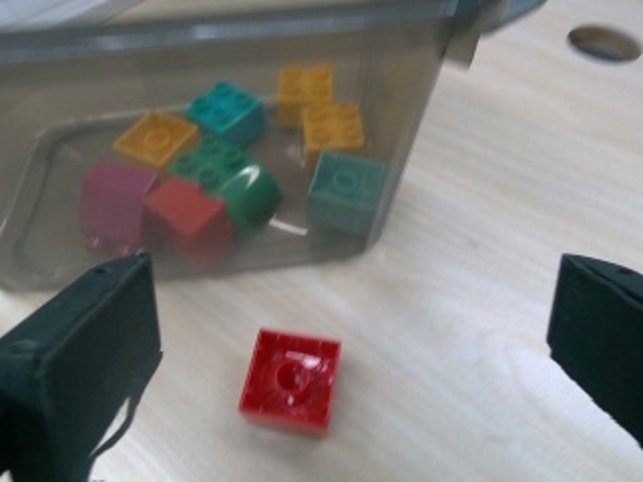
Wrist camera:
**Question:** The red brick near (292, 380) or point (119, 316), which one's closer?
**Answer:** Point (119, 316).

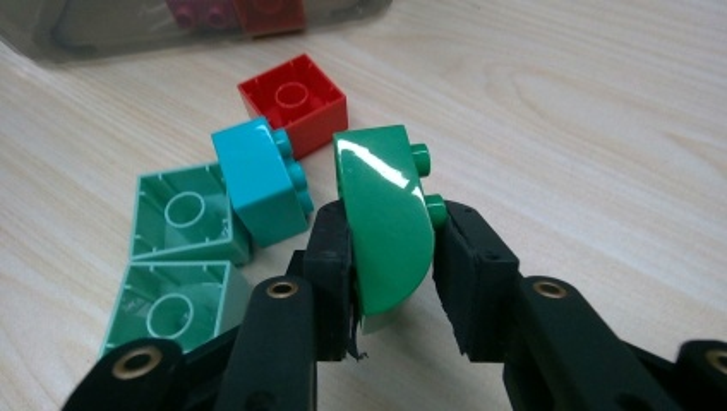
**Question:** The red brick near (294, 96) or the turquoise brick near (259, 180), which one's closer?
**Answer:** The turquoise brick.

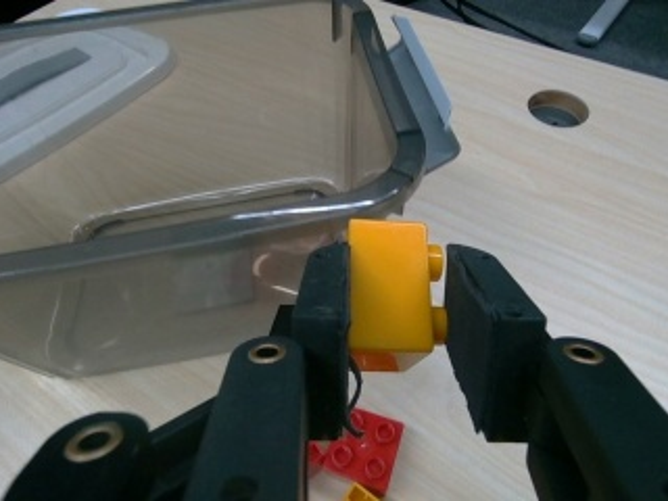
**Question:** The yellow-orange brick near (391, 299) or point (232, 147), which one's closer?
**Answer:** The yellow-orange brick near (391, 299).

